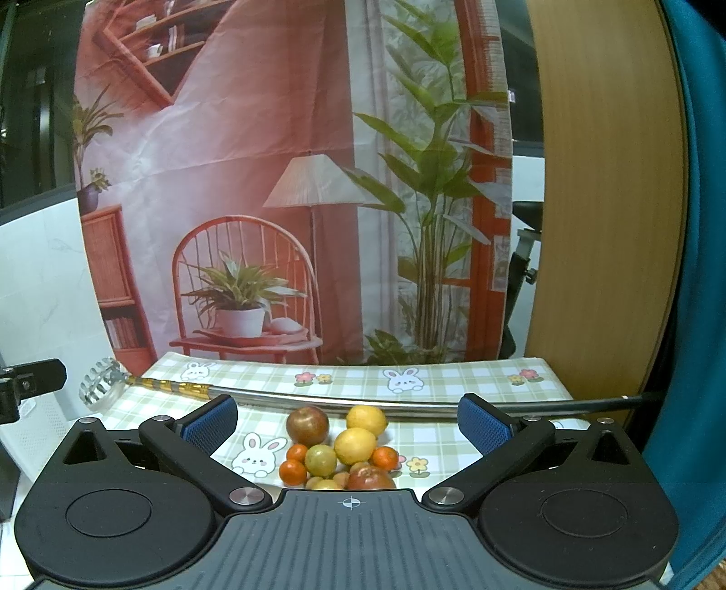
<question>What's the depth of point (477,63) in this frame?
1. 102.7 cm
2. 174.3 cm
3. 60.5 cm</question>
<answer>3</answer>
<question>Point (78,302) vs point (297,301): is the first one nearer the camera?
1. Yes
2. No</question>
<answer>2</answer>
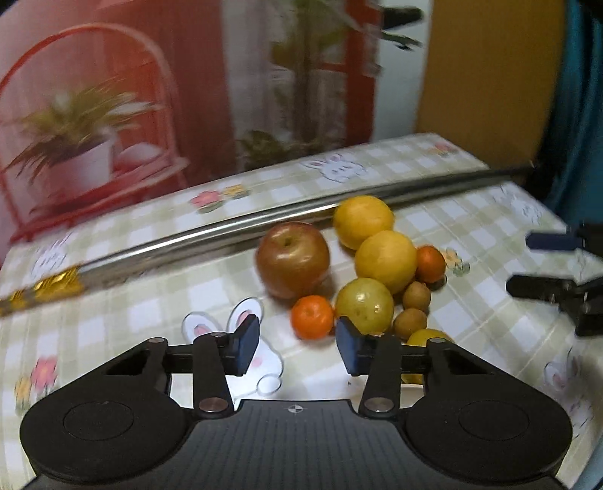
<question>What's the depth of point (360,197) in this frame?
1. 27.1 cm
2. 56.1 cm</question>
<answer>1</answer>
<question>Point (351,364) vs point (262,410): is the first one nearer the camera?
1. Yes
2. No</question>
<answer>2</answer>
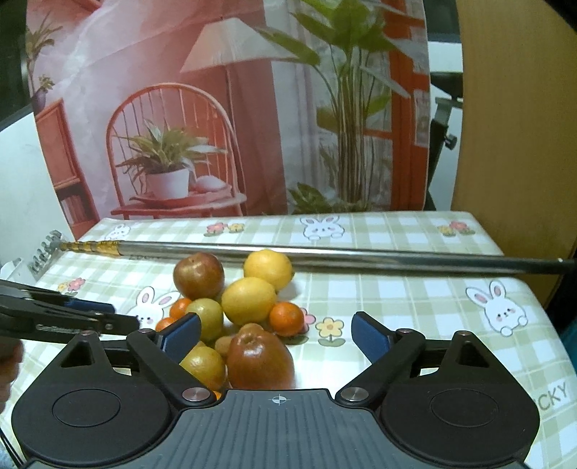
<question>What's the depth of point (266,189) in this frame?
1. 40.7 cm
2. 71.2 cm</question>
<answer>2</answer>
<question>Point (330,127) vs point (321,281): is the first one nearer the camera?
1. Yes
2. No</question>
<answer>2</answer>
